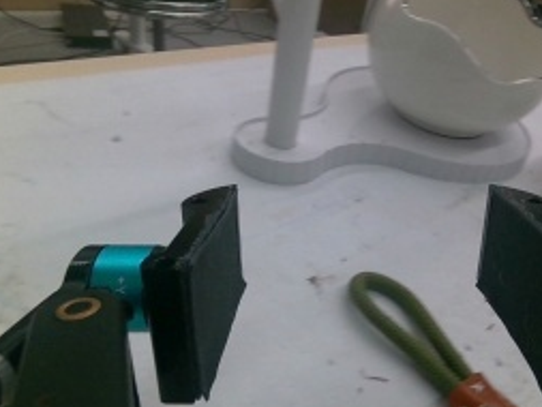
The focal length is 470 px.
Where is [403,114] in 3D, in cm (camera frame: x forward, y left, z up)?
(33.2, -9.7, 6.5)

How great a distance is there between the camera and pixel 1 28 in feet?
6.577

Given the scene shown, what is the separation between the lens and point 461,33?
0.368 m

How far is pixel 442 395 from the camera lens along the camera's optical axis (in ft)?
0.573

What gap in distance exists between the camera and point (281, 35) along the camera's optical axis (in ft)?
0.834

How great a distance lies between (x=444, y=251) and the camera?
24.6 centimetres

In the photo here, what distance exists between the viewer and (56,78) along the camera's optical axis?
1.152ft

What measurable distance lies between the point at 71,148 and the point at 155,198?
0.066 meters

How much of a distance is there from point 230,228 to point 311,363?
0.106m

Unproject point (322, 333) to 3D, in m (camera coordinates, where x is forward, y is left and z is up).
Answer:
(0.193, -0.022, -0.055)

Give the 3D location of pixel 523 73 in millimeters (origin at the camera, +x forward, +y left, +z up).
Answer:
(336, -191, 99)

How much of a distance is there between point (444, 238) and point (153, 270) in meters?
0.215

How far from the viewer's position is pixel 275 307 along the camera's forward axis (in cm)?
20.2

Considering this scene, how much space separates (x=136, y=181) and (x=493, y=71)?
0.932ft

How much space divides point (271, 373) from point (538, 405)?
109mm

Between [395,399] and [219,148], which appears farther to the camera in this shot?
[219,148]

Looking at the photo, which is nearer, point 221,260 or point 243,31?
point 221,260

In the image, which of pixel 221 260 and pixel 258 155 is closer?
pixel 221 260

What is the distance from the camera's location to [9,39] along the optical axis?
6.325 ft

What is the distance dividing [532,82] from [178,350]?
29.1 centimetres

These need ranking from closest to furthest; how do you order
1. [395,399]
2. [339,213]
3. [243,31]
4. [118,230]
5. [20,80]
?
1. [395,399]
2. [118,230]
3. [339,213]
4. [20,80]
5. [243,31]

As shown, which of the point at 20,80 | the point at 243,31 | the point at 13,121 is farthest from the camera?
the point at 243,31

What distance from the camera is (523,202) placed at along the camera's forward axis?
3.58 inches
